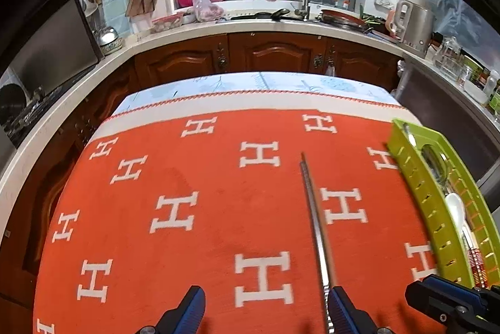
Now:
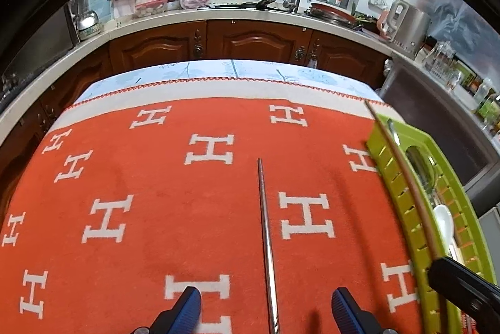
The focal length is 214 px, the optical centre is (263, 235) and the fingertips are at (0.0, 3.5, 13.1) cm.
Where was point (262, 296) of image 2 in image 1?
[315, 268]
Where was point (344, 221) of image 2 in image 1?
[374, 209]
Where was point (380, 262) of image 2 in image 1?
[405, 242]
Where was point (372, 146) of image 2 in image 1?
[392, 147]
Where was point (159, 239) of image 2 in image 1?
[225, 227]
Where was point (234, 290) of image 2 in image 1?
[292, 263]
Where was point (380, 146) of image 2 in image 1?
[398, 147]
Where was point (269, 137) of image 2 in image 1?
[306, 142]
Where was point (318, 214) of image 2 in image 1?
[353, 205]
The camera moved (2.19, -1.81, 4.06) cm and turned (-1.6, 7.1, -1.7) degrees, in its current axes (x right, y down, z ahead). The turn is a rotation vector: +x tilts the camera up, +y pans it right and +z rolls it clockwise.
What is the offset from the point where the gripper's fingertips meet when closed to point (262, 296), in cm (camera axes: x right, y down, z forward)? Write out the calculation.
Match in image 1: (315, 268)
Lens distortion: small
Without the rotation = (315, 268) rotated by (1.6, -7.1, 1.7) degrees = (287, 262)
Parallax in y = 262 - 296 = -34 px
Pixels from centre = 262 - 235 = 27 px
Depth = (focal length * move down - pixels from centre * move ahead) / parallax = (214 * (-1.81) - 27 * 4.06) / (-34) = (-387.34 - 109.62) / (-34) = -496.96 / (-34) = 14.6 cm
Right of the camera = (x - centre x) * depth / focal length = (262 - 263) * 14.6 / 214 = -0.1 cm
Down from the camera = (y - centre y) * depth / focal length = (296 - 235) * 14.6 / 214 = 4.2 cm
From the fingertips = (right, down, depth) - fingertips = (-0.1, 4.2, 14.6) - (0.0, 3.5, 13.1) = (-0.1, 0.7, 1.5) cm
Between the fingers? maybe
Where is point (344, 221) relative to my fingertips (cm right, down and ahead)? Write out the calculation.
Match in image 1: (374, 209)
Lens distortion: too large to triangulate
Depth: about 18.2 cm
Right of the camera: about 7.3 cm
Down from the camera: about -1.2 cm
From the fingertips = (right, down, depth) - fingertips = (7.3, -1.2, 18.2) - (0.0, 3.5, 13.1) = (7.3, -4.7, 5.1) cm
Between the fingers? no
